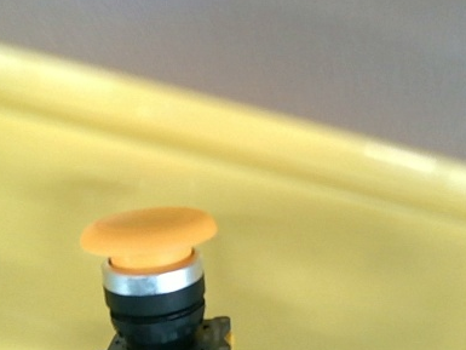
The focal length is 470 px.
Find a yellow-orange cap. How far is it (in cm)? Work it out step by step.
Pixel: (149, 240)
Opposite edges: (83, 248), (214, 233)
Size in the image = √((214 − 83)² + (248 − 233)²) = 132 px
True size ≈ 3.8 cm
Distance = focal length × true size ÷ size in the image = 470 × 3.8 ÷ 132 = 13.5 cm
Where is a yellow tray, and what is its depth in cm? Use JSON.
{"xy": [400, 288], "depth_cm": 20.5}
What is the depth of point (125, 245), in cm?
12.8
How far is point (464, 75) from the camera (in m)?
0.18
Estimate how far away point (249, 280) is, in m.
0.20
